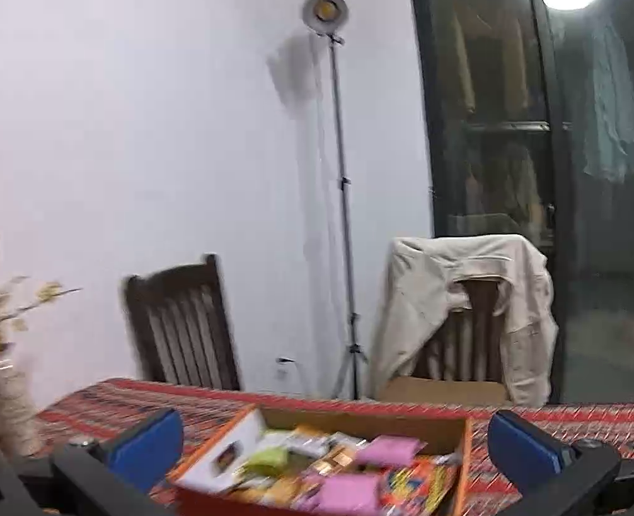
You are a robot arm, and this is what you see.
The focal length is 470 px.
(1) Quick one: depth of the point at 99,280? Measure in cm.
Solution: 105.6 cm
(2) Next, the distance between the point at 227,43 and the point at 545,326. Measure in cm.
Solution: 148.4 cm
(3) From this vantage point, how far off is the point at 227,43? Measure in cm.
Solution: 163.2 cm
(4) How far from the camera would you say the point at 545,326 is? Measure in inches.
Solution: 49.7 in
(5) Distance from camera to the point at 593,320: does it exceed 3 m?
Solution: No
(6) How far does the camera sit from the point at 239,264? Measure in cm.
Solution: 169.4 cm
